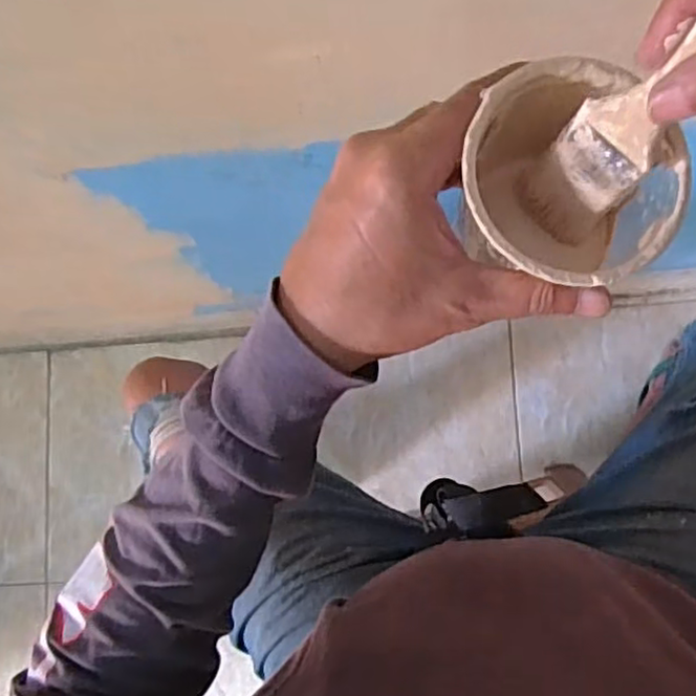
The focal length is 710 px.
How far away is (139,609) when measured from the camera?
0.34 metres

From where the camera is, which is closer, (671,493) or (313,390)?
(313,390)

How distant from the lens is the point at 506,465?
1.10m

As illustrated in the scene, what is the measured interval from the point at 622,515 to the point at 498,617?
0.28 metres

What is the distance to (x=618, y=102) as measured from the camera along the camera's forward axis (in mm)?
255

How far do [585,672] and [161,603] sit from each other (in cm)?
19.8

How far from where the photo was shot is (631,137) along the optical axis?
10.24 inches

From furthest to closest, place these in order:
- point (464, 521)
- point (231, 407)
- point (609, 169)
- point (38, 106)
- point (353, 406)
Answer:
point (353, 406) → point (38, 106) → point (464, 521) → point (231, 407) → point (609, 169)

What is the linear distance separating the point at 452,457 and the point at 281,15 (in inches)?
29.87

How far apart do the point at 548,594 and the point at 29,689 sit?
26.5 cm

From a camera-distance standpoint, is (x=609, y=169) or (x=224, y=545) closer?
(x=609, y=169)

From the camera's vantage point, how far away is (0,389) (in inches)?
50.15

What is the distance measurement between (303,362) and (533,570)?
0.20 m

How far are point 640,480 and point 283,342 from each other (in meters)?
0.41

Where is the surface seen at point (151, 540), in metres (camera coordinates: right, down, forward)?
(-0.091, 0.091, 0.334)

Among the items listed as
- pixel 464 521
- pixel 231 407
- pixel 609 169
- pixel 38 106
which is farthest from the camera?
pixel 38 106

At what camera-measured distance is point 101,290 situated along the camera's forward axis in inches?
45.16

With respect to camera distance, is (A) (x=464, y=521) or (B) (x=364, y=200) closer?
(B) (x=364, y=200)

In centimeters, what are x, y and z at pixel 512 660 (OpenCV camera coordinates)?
(7.4, 14.2, 30.2)

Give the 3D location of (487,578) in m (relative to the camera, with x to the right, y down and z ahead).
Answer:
(0.081, 0.132, 0.387)

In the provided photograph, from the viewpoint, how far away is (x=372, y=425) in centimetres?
114.7

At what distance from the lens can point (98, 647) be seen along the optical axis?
1.101ft

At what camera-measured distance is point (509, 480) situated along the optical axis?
3.589ft
